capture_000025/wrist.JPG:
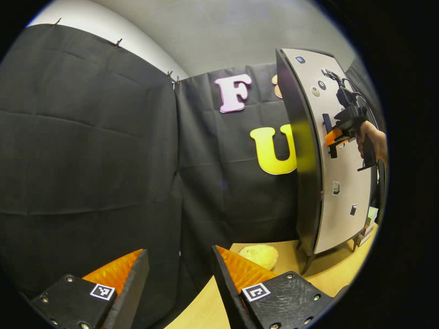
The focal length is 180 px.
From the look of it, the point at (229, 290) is 0.084 meters from the camera.
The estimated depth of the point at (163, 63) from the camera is 2.266 meters.
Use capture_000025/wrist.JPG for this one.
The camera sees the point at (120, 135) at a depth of 0.901 meters.
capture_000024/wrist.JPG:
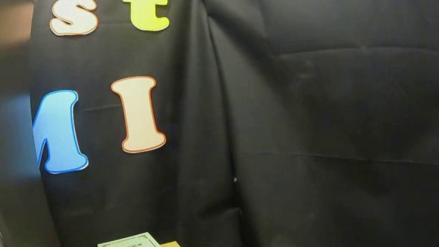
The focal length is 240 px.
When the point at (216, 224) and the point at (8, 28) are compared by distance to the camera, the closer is the point at (8, 28).
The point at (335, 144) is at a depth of 0.650 meters.
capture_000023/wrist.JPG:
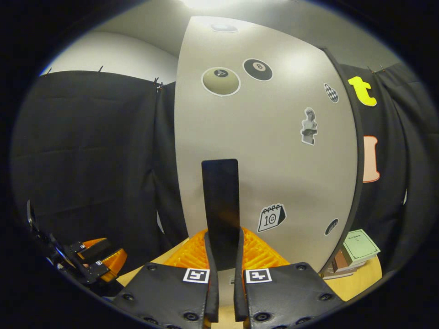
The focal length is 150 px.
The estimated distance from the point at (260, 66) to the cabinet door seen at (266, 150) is 0.134 meters.
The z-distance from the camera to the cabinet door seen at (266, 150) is 0.159 meters.
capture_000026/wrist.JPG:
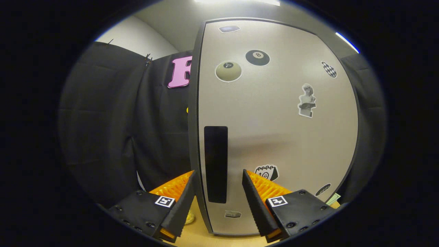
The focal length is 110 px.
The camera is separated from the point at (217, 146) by 0.155 meters.
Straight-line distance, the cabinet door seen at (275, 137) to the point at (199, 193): 0.162 meters.
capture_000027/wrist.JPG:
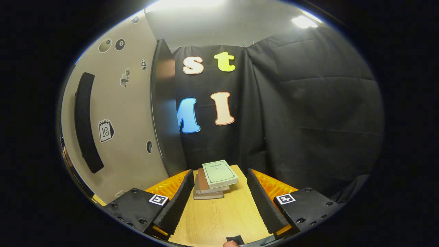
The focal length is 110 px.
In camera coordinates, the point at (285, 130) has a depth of 0.661 meters.
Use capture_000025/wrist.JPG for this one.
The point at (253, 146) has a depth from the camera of 1.114 meters.
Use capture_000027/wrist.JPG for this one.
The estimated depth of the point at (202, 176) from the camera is 0.577 meters.
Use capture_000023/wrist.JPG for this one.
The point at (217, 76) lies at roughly 0.145 meters from the camera.
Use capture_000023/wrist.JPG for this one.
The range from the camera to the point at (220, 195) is 0.111 meters.
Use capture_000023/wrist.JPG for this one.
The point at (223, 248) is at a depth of 0.113 meters.
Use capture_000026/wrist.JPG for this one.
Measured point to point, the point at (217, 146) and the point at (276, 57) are 0.202 meters apart.
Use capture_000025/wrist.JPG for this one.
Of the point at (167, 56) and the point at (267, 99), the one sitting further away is the point at (167, 56).
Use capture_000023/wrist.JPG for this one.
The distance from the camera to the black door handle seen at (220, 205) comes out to 0.112 meters.
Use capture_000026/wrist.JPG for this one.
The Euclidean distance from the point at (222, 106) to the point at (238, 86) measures 0.042 meters.
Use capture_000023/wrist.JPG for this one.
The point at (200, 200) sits 0.139 meters from the camera.
